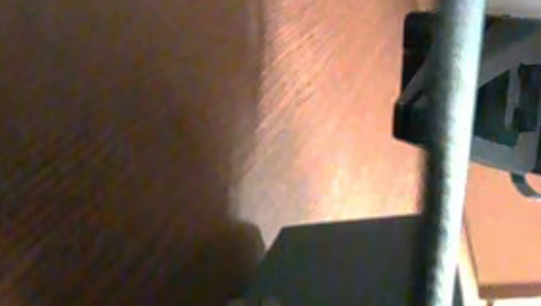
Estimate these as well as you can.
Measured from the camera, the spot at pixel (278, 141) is 32.5cm away.
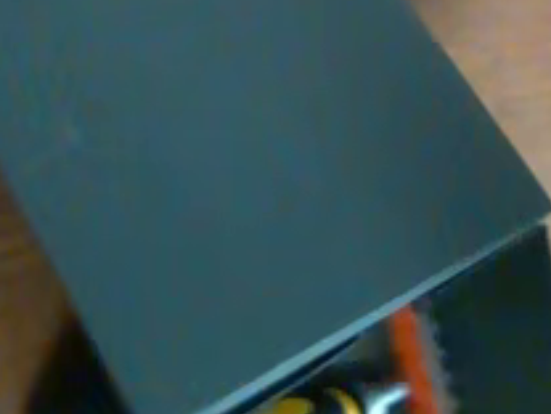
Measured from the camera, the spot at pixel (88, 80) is 24.6cm away.
